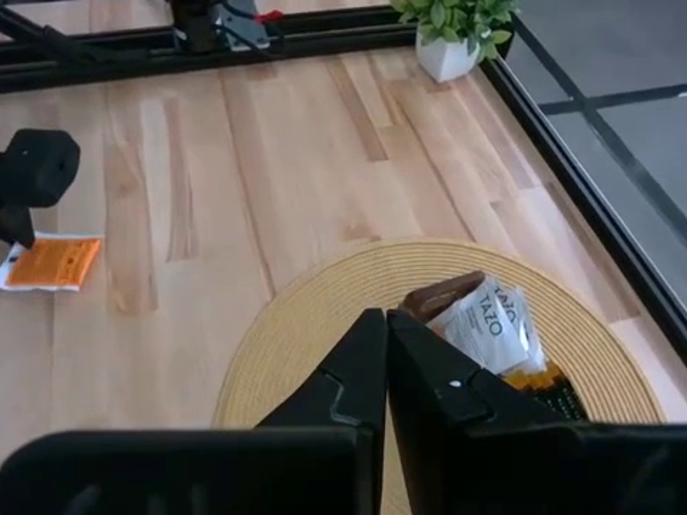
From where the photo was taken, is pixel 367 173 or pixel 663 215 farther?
pixel 663 215

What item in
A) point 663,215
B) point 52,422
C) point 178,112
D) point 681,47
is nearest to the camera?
point 52,422

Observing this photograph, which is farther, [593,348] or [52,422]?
[593,348]

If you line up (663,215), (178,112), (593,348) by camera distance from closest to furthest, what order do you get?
1. (593,348)
2. (178,112)
3. (663,215)

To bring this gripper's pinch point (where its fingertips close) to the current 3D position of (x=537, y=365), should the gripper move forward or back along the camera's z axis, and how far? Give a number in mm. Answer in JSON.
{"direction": "forward", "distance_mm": 221}

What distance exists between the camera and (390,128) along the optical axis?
1.841 feet

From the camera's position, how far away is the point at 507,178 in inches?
20.83

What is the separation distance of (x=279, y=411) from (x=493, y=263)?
0.430 metres

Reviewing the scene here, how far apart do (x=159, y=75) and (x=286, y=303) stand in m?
0.362

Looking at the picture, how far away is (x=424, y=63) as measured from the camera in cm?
61.7

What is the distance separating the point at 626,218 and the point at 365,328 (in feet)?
6.156

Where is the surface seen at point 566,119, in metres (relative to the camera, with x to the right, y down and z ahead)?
(0.935, -0.580, 1.922)

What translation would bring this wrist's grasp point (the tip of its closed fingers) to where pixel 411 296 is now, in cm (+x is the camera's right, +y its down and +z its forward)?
(4.2, 1.3, 25.9)

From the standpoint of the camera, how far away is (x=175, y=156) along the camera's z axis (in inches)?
20.14

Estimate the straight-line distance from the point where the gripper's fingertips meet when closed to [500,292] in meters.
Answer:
0.266

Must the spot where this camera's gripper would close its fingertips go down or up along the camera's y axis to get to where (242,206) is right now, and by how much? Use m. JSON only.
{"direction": "up", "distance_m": 0.070}

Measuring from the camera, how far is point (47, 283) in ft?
1.364

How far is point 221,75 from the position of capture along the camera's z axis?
591mm

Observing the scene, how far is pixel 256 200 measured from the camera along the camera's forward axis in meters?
0.487

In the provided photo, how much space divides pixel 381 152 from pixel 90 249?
1.052 ft

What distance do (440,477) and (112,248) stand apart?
447mm

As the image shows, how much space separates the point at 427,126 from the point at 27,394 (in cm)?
48.7

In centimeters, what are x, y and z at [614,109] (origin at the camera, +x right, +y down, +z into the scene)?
(118.4, -64.6, 198.8)

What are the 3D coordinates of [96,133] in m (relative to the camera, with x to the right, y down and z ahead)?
(-0.279, -0.140, 0.523)

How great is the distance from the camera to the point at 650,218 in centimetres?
166.8

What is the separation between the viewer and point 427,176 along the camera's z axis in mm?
522

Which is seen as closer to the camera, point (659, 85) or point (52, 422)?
point (52, 422)
